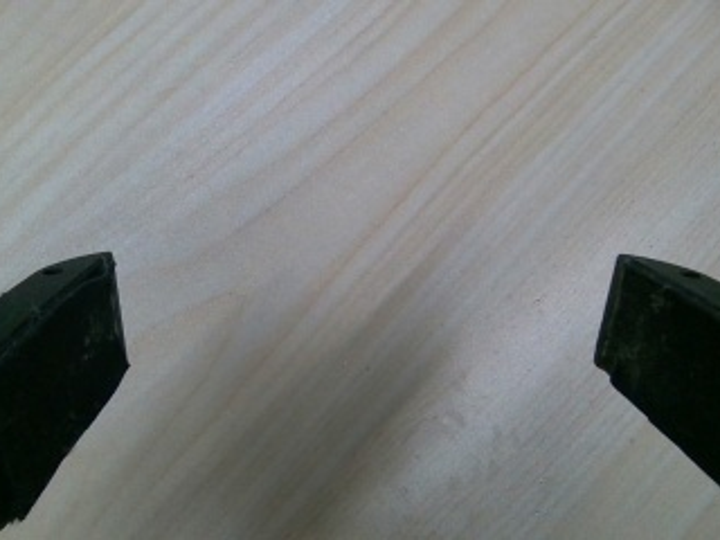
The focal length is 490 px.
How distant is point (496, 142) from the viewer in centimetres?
14.6

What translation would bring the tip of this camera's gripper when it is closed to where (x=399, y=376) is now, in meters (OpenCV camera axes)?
(0.008, 0.027, 0.021)

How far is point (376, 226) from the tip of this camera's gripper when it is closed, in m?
0.03

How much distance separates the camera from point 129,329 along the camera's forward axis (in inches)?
4.87

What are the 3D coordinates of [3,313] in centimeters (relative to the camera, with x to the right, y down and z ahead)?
(-5.0, 0.6, 6.5)

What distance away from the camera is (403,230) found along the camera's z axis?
5.43 inches

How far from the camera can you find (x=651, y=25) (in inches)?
6.26

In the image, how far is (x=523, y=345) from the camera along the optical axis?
0.455ft

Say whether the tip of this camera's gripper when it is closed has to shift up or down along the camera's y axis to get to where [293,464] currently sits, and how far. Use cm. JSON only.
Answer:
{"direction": "down", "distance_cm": 4.8}

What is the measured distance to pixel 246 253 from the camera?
0.429 feet

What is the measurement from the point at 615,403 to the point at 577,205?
5.7 cm

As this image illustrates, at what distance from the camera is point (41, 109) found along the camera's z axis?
0.13 m

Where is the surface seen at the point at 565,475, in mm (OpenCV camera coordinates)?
(56, 56, 136)

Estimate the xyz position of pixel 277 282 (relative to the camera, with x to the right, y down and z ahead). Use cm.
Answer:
(-2.2, 0.3, 13.1)

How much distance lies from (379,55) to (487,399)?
0.10 metres

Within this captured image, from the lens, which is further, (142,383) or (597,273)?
(597,273)

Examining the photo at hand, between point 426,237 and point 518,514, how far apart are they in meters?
0.08

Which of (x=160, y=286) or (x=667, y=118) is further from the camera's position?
(x=667, y=118)

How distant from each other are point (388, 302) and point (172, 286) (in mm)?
58

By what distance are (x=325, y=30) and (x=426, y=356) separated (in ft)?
0.32

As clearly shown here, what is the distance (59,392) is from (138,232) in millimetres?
67

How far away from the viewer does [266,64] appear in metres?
0.14

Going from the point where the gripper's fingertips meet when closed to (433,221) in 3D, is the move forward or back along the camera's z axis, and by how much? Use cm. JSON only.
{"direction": "forward", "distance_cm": 2.8}

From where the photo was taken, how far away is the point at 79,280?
75 mm

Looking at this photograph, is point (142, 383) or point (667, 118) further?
point (667, 118)
